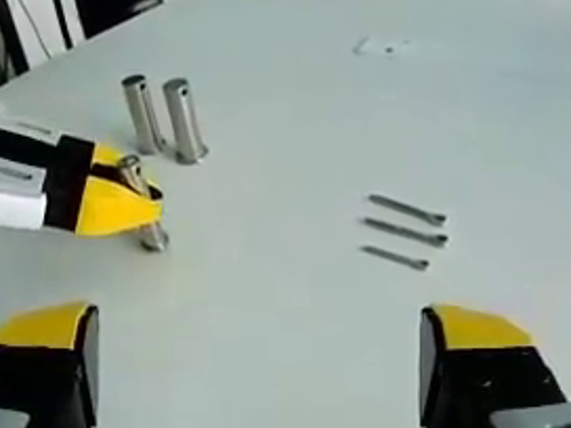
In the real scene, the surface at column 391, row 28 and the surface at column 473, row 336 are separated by 0.520 meters, point to point.
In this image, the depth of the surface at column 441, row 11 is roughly 0.573 meters.
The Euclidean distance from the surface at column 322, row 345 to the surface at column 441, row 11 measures 0.545 meters.
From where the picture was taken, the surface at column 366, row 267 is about 0.248 meters away.
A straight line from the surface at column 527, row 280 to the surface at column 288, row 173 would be 0.180 meters long.
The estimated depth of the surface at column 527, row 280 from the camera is 0.223 meters.
